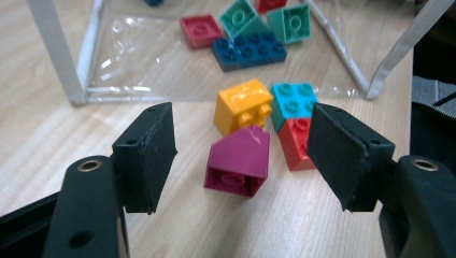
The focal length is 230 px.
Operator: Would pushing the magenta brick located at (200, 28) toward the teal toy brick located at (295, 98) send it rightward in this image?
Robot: Yes.
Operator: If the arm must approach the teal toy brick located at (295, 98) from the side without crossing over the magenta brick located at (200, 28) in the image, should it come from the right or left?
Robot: Right.
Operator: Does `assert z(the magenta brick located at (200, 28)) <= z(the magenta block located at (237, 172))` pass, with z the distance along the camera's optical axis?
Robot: No.
